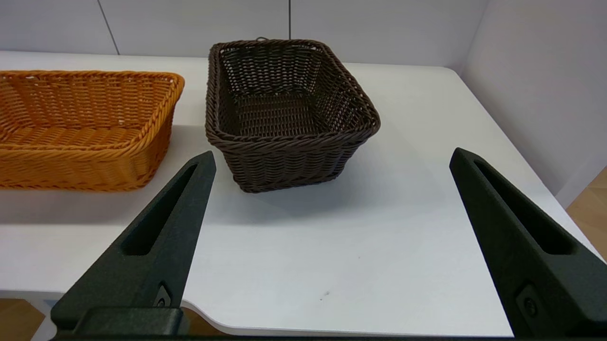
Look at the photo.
(1) dist the spot at x=439, y=85 to the spot at x=553, y=161? (in millimetres) No need to be exact.
Solution: roughly 290 millimetres
(2) Please compute the straight-line distance between the spot at x=579, y=67 and the orange-tan basket near x=80, y=125. (in millimetres) No need to be exact.
Solution: roughly 719 millimetres
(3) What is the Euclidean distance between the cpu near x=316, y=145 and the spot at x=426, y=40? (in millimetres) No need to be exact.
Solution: I can't spot any cpu.
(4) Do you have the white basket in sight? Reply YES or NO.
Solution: NO
(5) Where along the depth axis is the dark brown basket, counting from the camera? (in millimetres) No need to be exact.
Solution: roughly 537 millimetres
